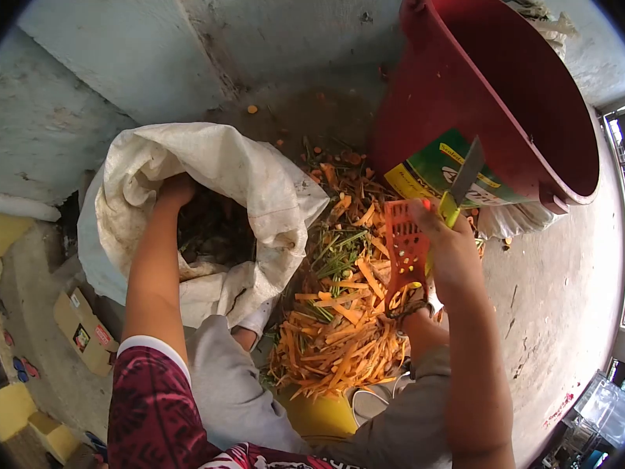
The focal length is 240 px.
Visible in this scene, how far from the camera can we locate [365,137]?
0.662m

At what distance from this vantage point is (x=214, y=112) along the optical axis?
0.650m

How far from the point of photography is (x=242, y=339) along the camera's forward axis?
0.564 m

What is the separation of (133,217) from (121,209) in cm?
4.4

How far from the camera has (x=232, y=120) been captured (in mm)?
668

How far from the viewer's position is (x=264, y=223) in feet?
1.223

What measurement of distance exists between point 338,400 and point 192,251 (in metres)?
0.535

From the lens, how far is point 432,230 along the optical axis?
0.183 metres

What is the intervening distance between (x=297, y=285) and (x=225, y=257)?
20.8 centimetres

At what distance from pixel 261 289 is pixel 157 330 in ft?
0.895

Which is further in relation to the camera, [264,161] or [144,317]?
[264,161]

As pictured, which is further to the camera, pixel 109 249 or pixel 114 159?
pixel 109 249

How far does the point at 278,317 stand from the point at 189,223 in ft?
1.124

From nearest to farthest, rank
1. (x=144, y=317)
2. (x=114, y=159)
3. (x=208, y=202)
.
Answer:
(x=144, y=317), (x=114, y=159), (x=208, y=202)

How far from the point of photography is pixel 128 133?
0.225m

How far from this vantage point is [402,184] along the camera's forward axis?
20.62 inches

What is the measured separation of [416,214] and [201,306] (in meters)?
0.432

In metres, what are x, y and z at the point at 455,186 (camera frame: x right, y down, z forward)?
(0.249, -0.085, 0.360)

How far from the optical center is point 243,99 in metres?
0.664

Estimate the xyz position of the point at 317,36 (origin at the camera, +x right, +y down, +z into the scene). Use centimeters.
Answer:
(1.5, -56.3, 51.1)

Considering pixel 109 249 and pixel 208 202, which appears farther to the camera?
pixel 208 202

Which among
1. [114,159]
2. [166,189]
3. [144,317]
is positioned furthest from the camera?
[166,189]

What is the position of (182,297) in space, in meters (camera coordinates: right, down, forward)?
(-0.226, 0.108, 0.367)
